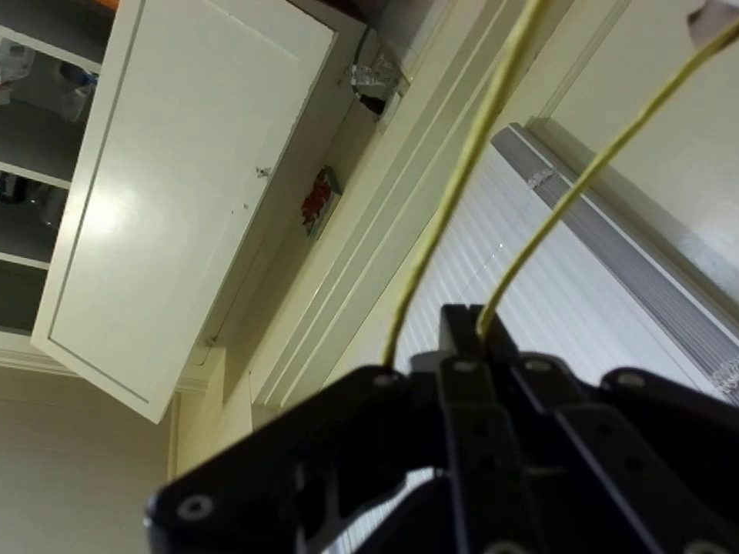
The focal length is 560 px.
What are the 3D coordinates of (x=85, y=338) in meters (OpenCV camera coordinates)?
(-0.735, 0.159, 1.456)

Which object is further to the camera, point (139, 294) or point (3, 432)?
point (3, 432)

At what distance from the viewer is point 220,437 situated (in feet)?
4.967

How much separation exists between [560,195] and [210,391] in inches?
52.17

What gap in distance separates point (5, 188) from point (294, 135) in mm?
756

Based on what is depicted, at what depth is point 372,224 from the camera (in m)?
1.069

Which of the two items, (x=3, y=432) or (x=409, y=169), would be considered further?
(x=3, y=432)

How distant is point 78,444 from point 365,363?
1120 mm

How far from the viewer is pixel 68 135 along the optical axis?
141.5 centimetres

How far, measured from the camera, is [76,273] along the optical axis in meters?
1.369

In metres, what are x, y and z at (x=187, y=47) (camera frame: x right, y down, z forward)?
(-0.341, -0.431, 1.057)

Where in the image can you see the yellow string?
[482,124]

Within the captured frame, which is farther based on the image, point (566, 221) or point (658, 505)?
point (566, 221)

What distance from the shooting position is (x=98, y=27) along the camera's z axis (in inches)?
50.37

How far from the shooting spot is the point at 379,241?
108.6 centimetres

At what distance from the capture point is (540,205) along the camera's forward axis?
30.33 inches

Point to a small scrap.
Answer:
(710,22)

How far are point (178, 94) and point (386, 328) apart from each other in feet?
2.008

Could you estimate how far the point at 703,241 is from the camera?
0.596 m
